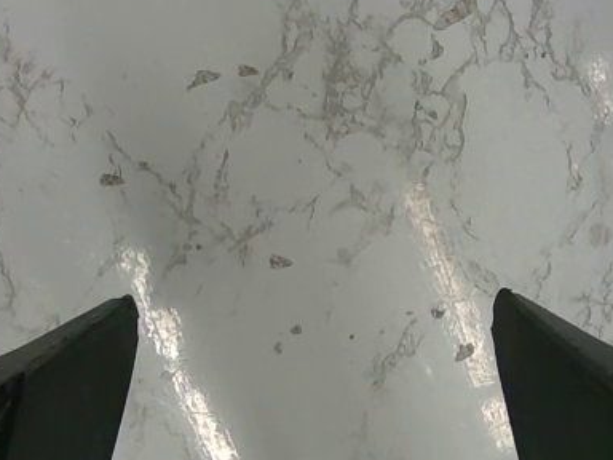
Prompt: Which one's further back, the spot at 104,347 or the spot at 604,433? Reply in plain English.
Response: Farther: the spot at 104,347

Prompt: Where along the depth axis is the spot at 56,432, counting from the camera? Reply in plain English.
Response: Approximately 10.4 cm.

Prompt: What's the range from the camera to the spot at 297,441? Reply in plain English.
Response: It's 30.4 cm away.

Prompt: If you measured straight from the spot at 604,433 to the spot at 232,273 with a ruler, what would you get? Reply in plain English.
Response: It's about 21.9 cm.

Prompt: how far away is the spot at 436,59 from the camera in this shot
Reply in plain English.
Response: 30.2 cm, roughly.

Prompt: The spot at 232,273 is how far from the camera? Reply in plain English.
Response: The depth is 29.5 cm.

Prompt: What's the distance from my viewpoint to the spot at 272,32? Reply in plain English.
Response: Looks like 29.1 cm.

